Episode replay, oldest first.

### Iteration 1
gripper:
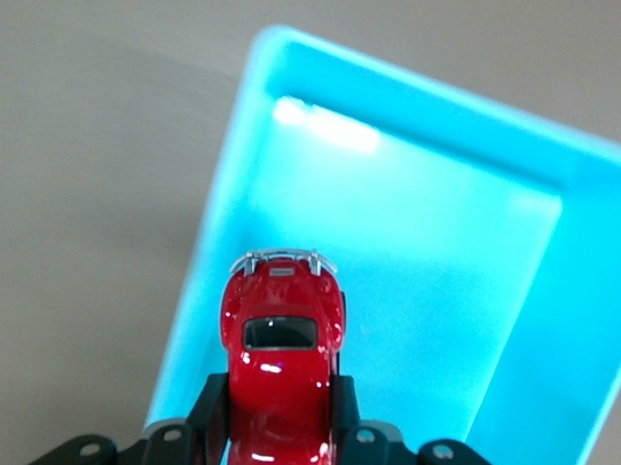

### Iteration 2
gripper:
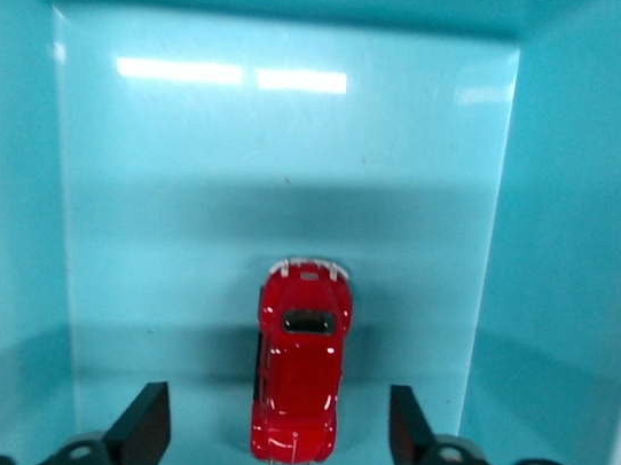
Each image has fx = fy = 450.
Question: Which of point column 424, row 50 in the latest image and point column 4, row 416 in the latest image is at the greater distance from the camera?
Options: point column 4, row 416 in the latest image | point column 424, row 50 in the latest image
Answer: point column 424, row 50 in the latest image

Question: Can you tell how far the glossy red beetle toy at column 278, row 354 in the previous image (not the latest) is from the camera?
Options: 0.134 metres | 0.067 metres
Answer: 0.134 metres

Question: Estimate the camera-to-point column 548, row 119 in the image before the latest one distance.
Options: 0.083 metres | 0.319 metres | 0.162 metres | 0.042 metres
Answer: 0.319 metres

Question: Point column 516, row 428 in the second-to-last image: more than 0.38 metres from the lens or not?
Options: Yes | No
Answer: No

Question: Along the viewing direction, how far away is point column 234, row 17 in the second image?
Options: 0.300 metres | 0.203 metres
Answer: 0.203 metres

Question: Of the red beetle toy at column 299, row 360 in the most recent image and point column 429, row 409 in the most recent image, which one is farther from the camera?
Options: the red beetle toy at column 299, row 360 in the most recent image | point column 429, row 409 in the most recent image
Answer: point column 429, row 409 in the most recent image

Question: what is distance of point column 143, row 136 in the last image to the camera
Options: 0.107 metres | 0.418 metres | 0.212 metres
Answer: 0.212 metres

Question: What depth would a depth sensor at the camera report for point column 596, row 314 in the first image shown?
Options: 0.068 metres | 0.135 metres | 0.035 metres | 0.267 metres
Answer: 0.267 metres

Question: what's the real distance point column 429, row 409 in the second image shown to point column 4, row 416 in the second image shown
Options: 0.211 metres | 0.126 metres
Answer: 0.211 metres

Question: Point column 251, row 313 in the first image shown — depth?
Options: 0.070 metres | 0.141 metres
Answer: 0.141 metres

